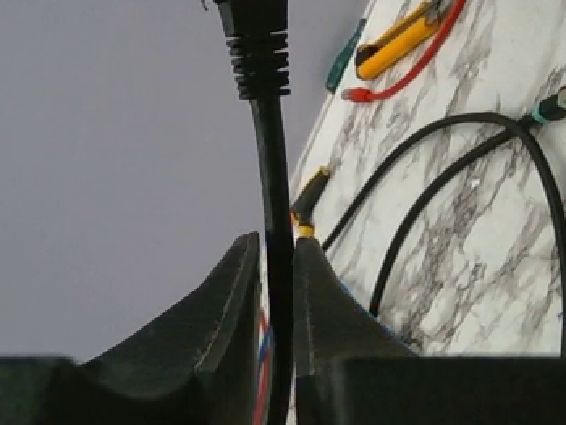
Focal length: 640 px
depth at point <244, 201>:
76.2 cm
viewer distance to point <490, 160>:
38.7 cm
depth to point <122, 58>:
65.5 cm
point <552, 16> depth:
36.2 cm
point <188, 185> depth from viewpoint:
73.9 cm
point <16, 186>/point <382, 235> farther from lens:
point <16, 186>
range point <552, 16> to point <122, 58>:
44.1 cm
